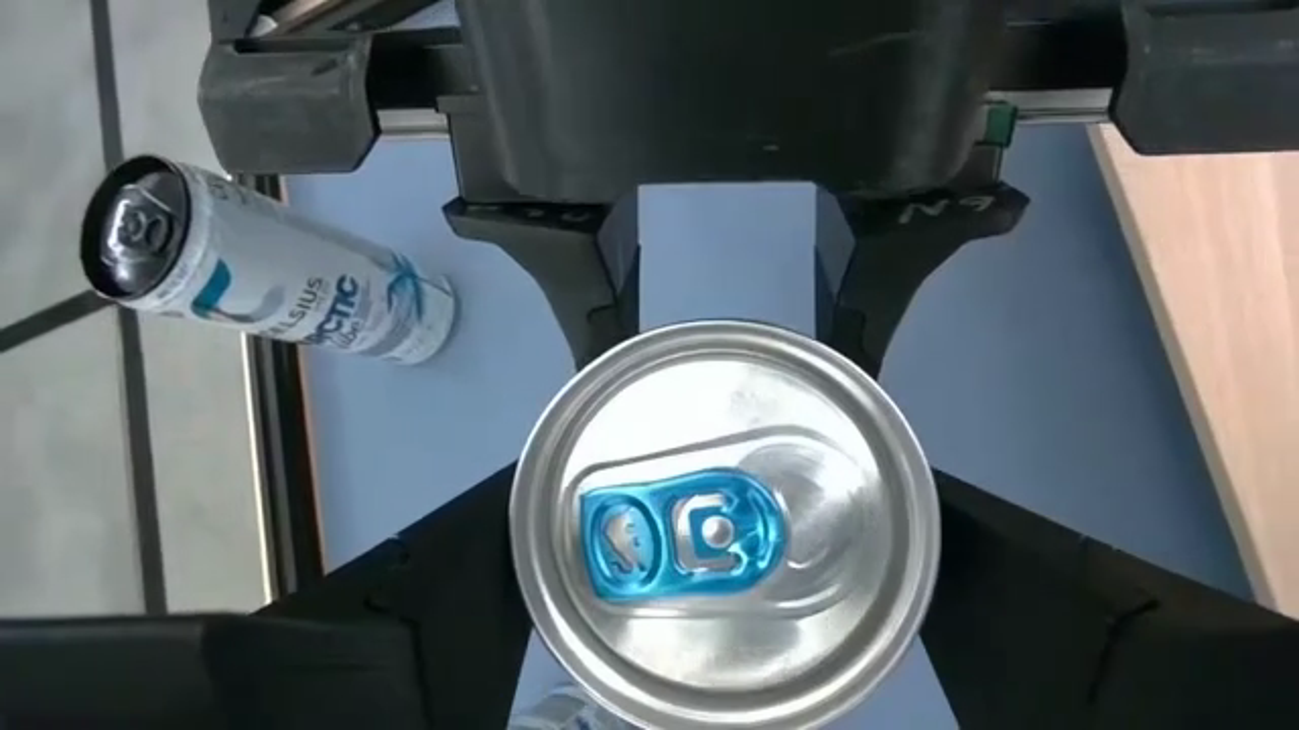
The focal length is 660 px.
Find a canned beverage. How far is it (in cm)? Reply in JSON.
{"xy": [723, 499], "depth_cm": 7.9}
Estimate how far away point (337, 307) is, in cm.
29.6
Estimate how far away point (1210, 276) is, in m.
0.222
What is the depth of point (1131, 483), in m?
0.259
